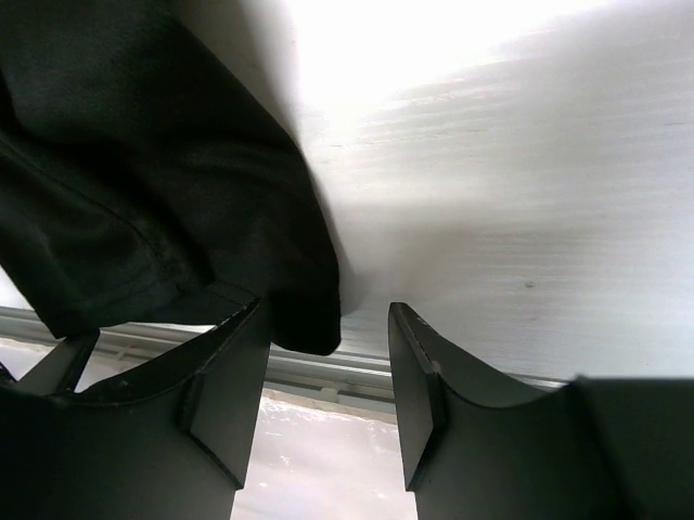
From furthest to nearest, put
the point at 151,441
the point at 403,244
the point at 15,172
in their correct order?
1. the point at 15,172
2. the point at 403,244
3. the point at 151,441

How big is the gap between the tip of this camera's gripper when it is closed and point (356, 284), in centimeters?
1.5

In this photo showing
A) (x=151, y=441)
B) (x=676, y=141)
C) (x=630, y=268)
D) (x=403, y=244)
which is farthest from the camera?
(x=403, y=244)

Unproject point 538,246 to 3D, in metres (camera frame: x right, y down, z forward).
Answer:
(0.055, -0.006, 0.121)

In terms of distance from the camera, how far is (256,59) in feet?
0.39

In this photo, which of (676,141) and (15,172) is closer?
(676,141)

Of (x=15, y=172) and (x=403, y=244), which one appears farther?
(x=15, y=172)

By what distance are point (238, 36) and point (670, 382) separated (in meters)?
0.12

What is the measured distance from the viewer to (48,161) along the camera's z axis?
0.471ft

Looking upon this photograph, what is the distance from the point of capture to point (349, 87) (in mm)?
114

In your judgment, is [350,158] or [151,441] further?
[350,158]

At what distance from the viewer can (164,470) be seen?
0.217 feet

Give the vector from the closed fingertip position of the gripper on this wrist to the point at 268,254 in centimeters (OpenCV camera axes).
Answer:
(-2.2, -2.1, 0.2)

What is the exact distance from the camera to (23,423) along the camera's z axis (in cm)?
4.1

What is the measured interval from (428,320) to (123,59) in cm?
12.2

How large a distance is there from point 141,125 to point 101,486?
102mm

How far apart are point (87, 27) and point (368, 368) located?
0.491 ft

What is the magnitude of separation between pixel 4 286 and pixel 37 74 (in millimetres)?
206

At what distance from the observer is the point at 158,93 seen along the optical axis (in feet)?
0.38

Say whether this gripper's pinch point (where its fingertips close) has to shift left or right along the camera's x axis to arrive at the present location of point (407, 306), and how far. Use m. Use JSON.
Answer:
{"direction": "right", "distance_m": 0.026}

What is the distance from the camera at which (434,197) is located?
124 millimetres

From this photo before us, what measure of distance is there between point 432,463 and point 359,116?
0.09m

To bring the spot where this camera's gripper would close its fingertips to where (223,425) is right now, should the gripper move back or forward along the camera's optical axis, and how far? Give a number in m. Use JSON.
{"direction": "back", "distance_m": 0.054}

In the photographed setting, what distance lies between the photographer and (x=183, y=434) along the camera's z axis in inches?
2.83

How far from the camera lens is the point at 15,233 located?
0.19m

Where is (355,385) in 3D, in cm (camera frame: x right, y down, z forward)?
(0.4, 5.4, 19.5)

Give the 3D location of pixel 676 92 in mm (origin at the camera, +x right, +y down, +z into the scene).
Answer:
(70, -37, 90)
